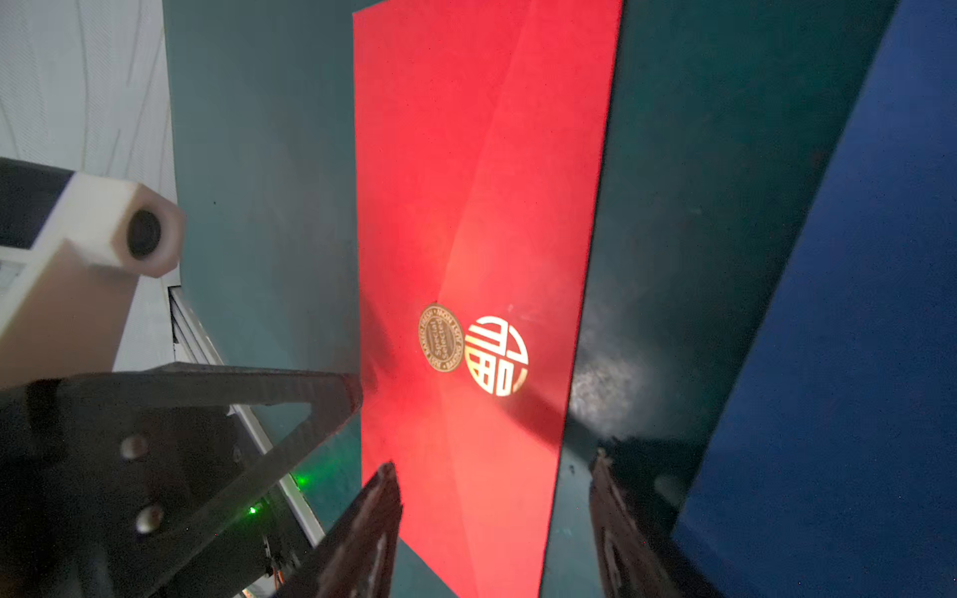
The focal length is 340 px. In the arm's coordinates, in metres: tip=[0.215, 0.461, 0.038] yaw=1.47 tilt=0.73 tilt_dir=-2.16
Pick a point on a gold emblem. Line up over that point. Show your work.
Gold emblem: at (493, 364)
Where the gripper would land: (526, 450)
Offset right in the image ~ -0.014 m
Offset up in the image ~ 0.025 m
Image right, in the arm's axes = (cos(yaw), sin(yaw)) = (cos(1.47), sin(1.47)) = (0.101, 0.995)
Image up, in the arm's axes = (-sin(yaw), cos(yaw)) = (-0.995, 0.101)
Move = offset right * image right + offset up * image up = -0.014 * (0.101, 0.995) + 0.025 * (-0.995, 0.101) = (-0.026, -0.011) m
Target = tip + move = (0.215, 0.461) + (-0.026, -0.011) = (0.189, 0.450) m
Length of the move = sqrt((-0.026)**2 + (-0.011)**2) = 0.028 m
Lined up to begin with (within 0.02 m)? 0.028 >= 0.02, so no
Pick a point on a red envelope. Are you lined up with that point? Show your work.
Red envelope: at (483, 81)
Where the gripper would land: (526, 450)
Offset right in the image ~ -0.015 m
Offset up in the image ~ 0.107 m
Image right, in the arm's axes = (cos(yaw), sin(yaw)) = (cos(1.47), sin(1.47)) = (0.101, 0.995)
Image up, in the arm's axes = (-sin(yaw), cos(yaw)) = (-0.995, 0.101)
Move = offset right * image right + offset up * image up = -0.015 * (0.101, 0.995) + 0.107 * (-0.995, 0.101) = (-0.108, -0.004) m
Target = tip + move = (0.215, 0.461) + (-0.108, -0.004) = (0.107, 0.457) m
Length of the move = sqrt((-0.108)**2 + (-0.004)**2) = 0.108 m
Lined up (within 0.02 m)? 0.108 >= 0.02, so no
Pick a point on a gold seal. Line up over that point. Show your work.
Gold seal: at (440, 329)
Where the gripper would land: (526, 450)
Offset right in the image ~ -0.038 m
Offset up in the image ~ 0.032 m
Image right, in the arm's axes = (cos(yaw), sin(yaw)) = (cos(1.47), sin(1.47)) = (0.101, 0.995)
Image up, in the arm's axes = (-sin(yaw), cos(yaw)) = (-0.995, 0.101)
Move = offset right * image right + offset up * image up = -0.038 * (0.101, 0.995) + 0.032 * (-0.995, 0.101) = (-0.036, -0.035) m
Target = tip + move = (0.215, 0.461) + (-0.036, -0.035) = (0.179, 0.426) m
Length of the move = sqrt((-0.036)**2 + (-0.035)**2) = 0.050 m
Lined up to begin with (within 0.02 m)? 0.050 >= 0.02, so no
